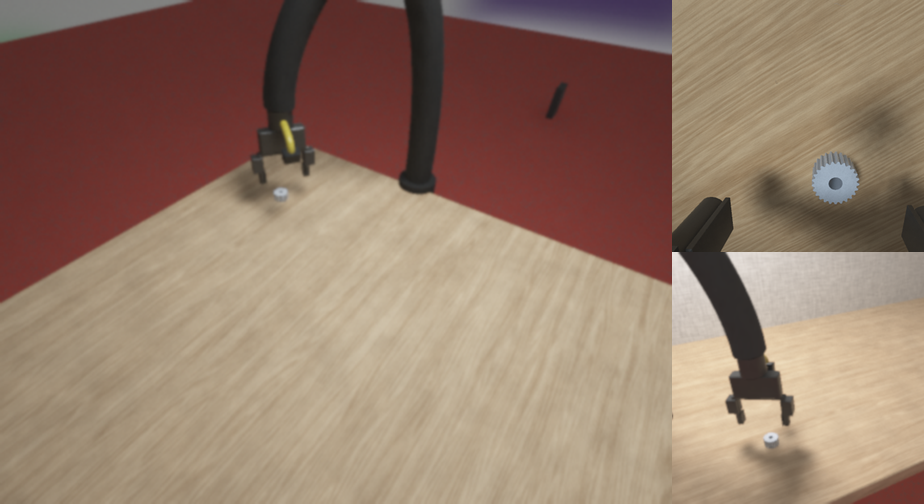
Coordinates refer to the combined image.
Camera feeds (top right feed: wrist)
depth to the gear near (835,184)	134mm
the spot at (861,116) / the spot at (910,55) distance	51mm
estimated depth of the spot at (831,22)	119mm
the spot at (892,98) observed depth	126mm
the spot at (861,116) depth	132mm
distance from camera to the spot at (901,117)	129mm
depth at the spot at (850,249)	161mm
